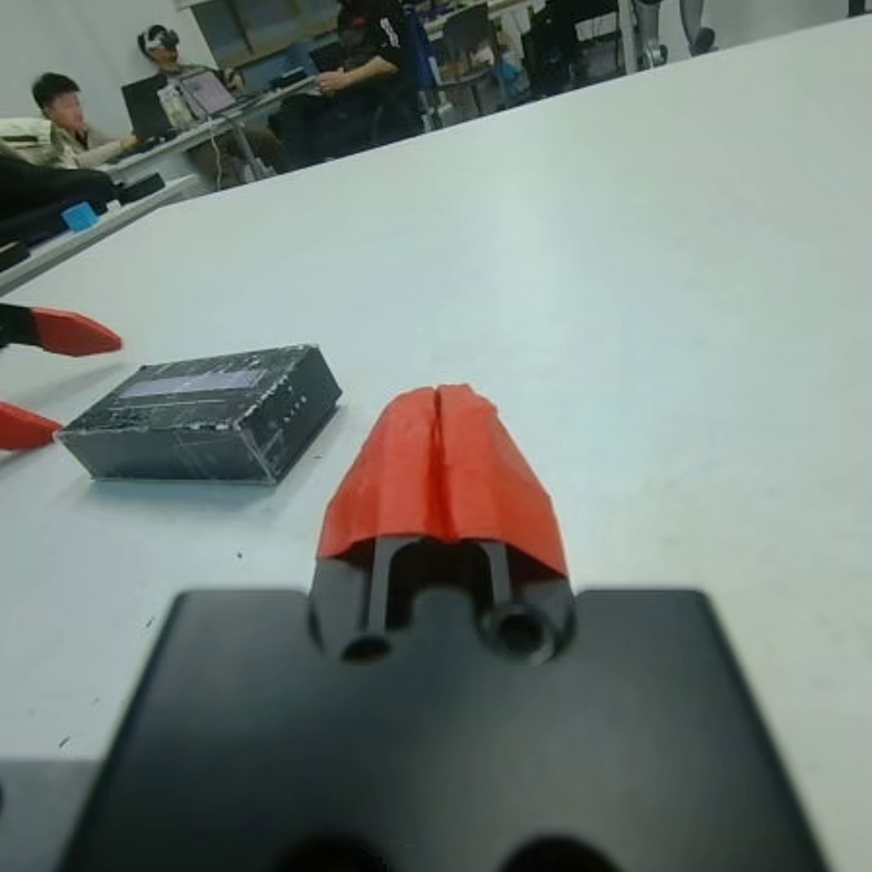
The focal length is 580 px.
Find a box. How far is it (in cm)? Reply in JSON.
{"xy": [224, 418], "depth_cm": 20.6}
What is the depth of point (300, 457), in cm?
22.2
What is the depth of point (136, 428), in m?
0.23
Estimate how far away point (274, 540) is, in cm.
18.7
